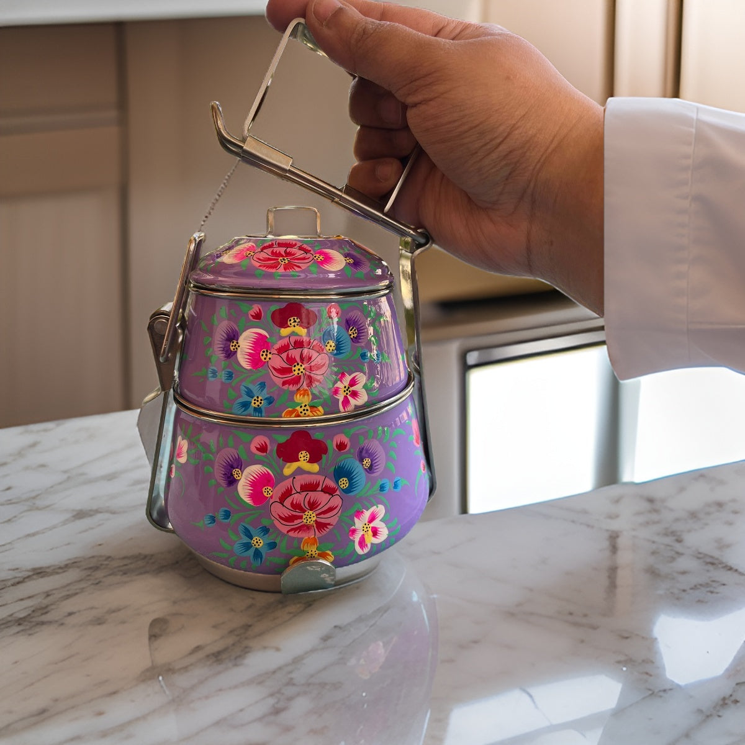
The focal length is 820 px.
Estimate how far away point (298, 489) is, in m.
0.489
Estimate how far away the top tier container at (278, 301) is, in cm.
48.1
